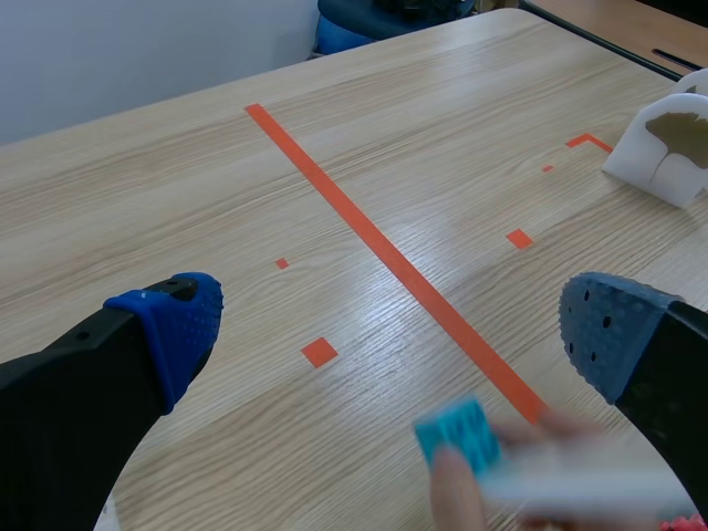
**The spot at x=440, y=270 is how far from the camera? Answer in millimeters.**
It's 365 millimeters away.

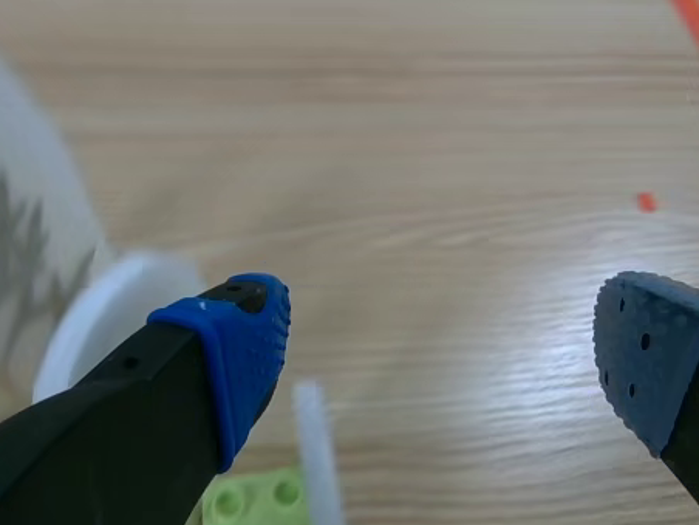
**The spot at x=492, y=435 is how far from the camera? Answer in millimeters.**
It's 206 millimeters away.

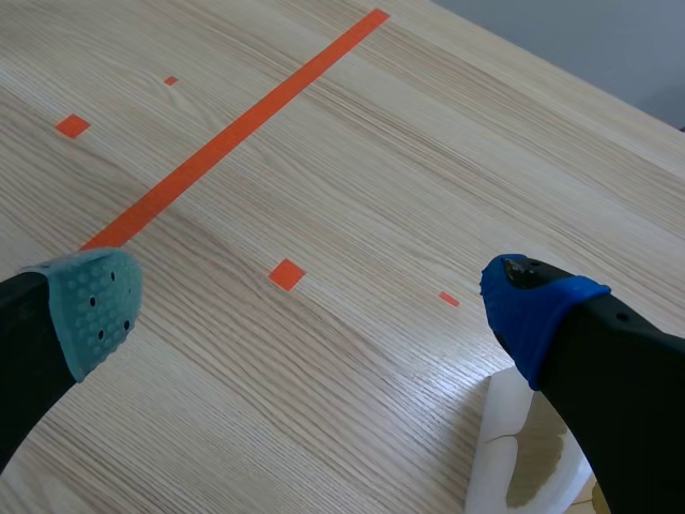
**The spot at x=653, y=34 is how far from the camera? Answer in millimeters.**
It's 1085 millimeters away.

